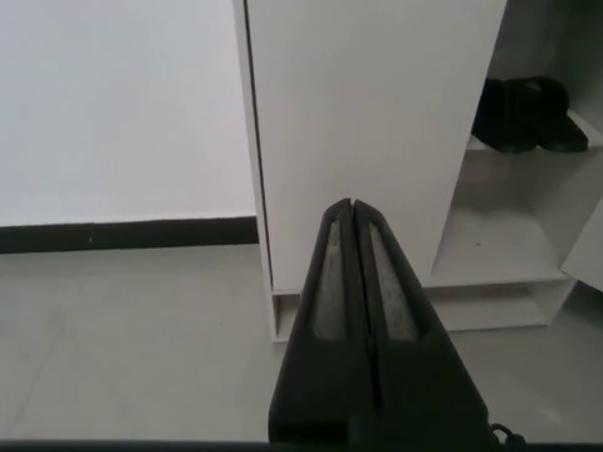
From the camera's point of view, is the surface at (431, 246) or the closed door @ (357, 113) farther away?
the surface at (431, 246)

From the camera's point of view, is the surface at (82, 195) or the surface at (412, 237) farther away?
the surface at (82, 195)

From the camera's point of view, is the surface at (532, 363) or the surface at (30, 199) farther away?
the surface at (30, 199)

